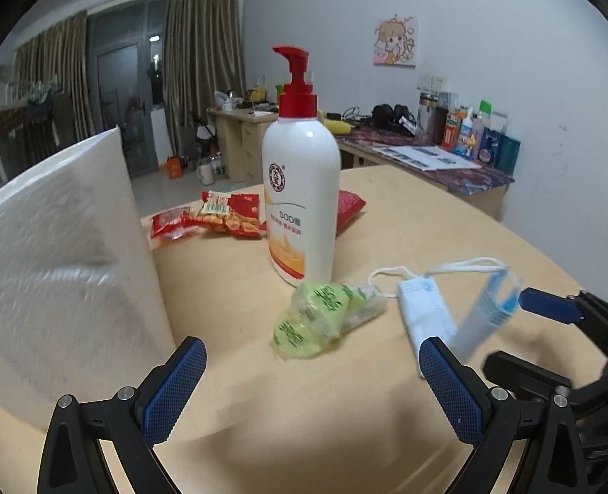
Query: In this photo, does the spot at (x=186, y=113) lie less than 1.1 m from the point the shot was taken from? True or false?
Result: false
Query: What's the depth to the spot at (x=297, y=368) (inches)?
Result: 6.5 in
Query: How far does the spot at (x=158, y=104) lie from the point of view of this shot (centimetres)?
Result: 255.9 cm
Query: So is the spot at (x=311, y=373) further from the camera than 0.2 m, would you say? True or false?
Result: false
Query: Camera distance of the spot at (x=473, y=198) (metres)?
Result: 0.503 m
